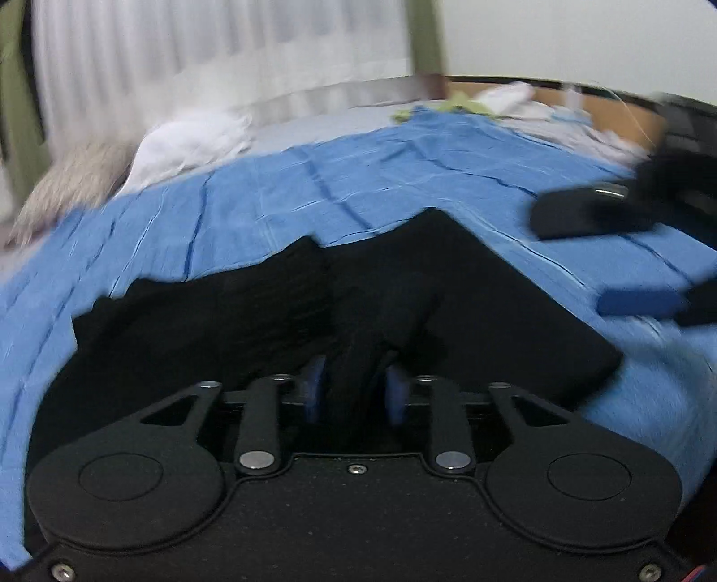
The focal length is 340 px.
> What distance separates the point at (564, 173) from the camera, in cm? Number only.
40.5
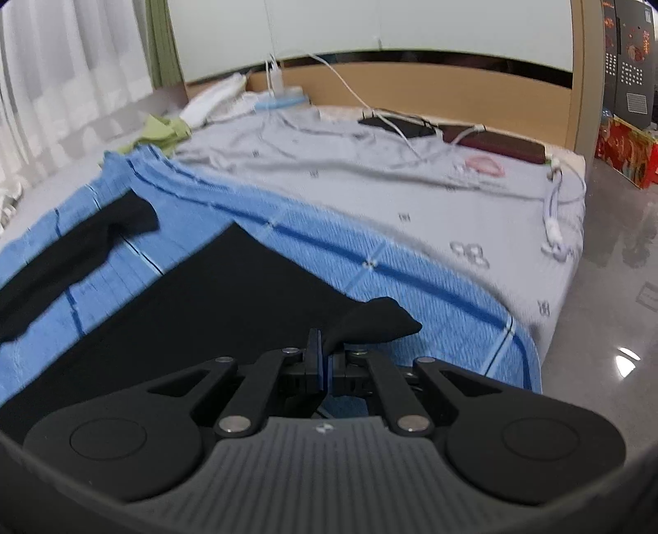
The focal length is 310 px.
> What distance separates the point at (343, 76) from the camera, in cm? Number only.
59.1
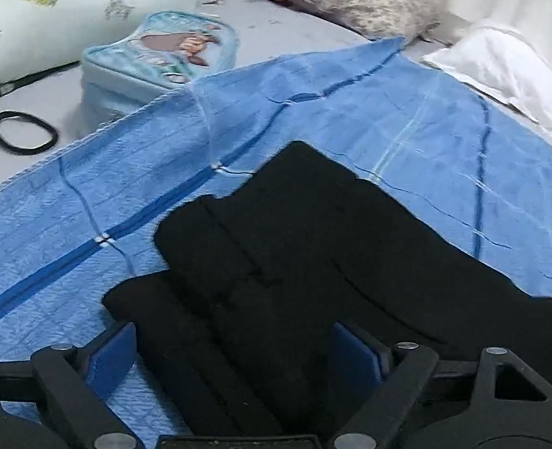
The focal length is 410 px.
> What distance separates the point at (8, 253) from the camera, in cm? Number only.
16.5
